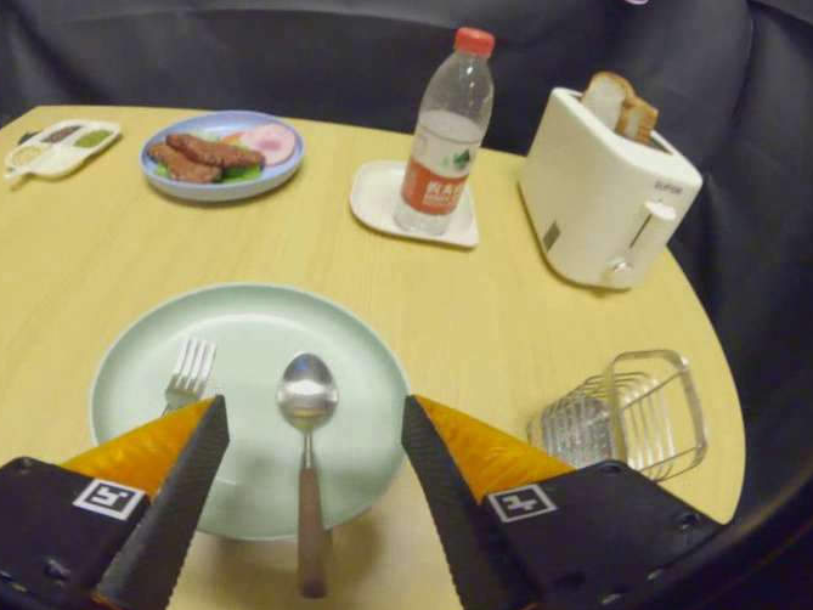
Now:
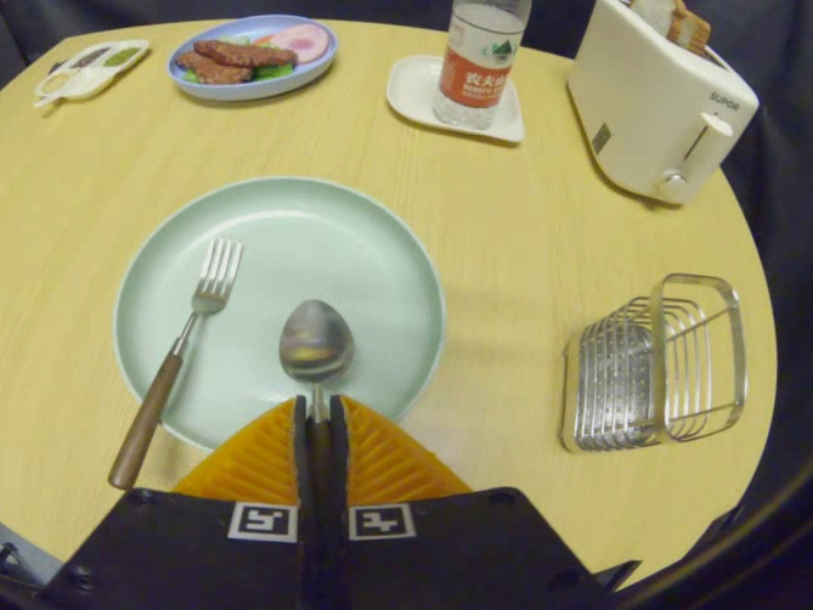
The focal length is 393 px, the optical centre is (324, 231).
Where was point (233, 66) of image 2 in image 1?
[205, 164]
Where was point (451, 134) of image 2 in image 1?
[410, 240]
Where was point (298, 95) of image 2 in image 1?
[265, 199]
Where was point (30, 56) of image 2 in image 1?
[1, 120]
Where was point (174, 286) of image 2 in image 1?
[148, 378]
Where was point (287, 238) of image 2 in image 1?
[257, 340]
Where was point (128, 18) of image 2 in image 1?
[102, 94]
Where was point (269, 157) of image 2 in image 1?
[237, 259]
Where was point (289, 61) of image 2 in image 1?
[258, 163]
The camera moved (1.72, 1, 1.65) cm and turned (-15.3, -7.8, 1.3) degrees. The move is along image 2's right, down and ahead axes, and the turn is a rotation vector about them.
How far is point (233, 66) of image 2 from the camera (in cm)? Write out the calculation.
Match in image 1: (205, 164)
Lens distortion: too large to triangulate
Depth by eye ≈ 38.6 cm
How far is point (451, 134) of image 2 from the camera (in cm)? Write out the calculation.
Match in image 1: (410, 240)
Lens distortion: too large to triangulate
Depth by eye ≈ 35.0 cm
